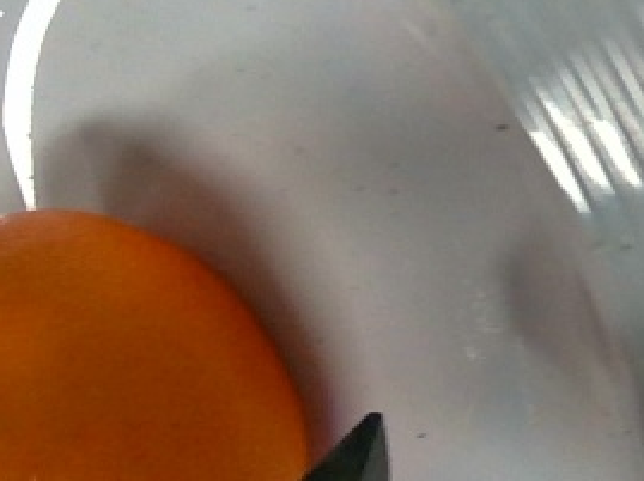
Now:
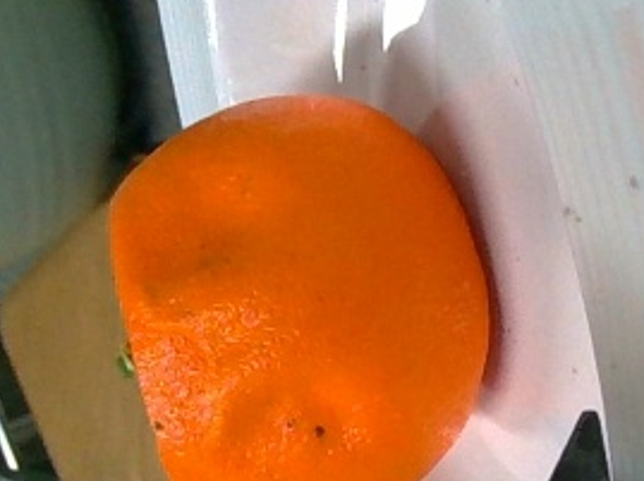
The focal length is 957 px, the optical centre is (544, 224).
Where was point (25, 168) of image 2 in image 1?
out of view
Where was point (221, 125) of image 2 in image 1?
moved
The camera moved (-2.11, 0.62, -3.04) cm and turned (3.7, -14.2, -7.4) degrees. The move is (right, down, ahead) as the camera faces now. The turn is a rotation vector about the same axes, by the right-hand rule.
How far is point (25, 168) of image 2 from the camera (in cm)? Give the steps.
Same point in image 1: out of view, so can't triangulate
Estimated depth ≈ 28.6 cm
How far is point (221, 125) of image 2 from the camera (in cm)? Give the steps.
Same point in image 1: it moved, so can't triangulate
Estimated depth ≈ 14.9 cm
